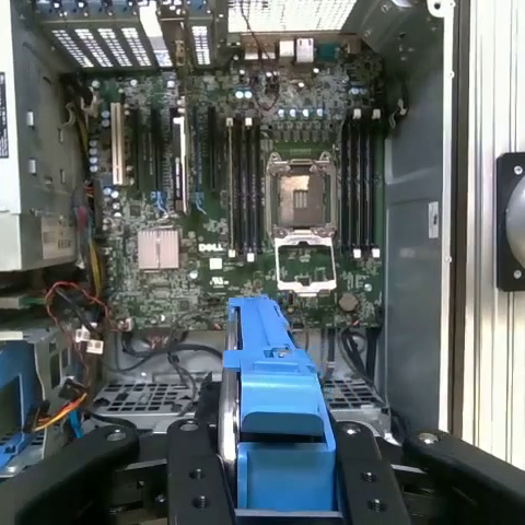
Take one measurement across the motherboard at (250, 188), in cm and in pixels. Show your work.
Real size ~ 30.8 cm
Endpoints: (102, 192), (381, 186)
Apparent size = sqrt((381 - 102)**2 + (192 - 186)**2) = 279 px
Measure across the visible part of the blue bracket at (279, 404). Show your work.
Real size ~ 2.2 cm
Endpoints: (239, 408), (324, 400)
Apparent size = sqrt((324 - 239)**2 + (408 - 400)**2) = 85 px
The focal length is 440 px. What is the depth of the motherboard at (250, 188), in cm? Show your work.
Depth = focal length * real size / apparent size = 440 * 30.8 / 279 = 48.6 cm
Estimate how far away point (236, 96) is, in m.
0.46
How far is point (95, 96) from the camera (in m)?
0.47
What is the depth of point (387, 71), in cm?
45.6
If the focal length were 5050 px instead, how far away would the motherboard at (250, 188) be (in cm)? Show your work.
Depth = focal length * real size / apparent size = 5050 * 30.8 / 279 = 557.5 cm
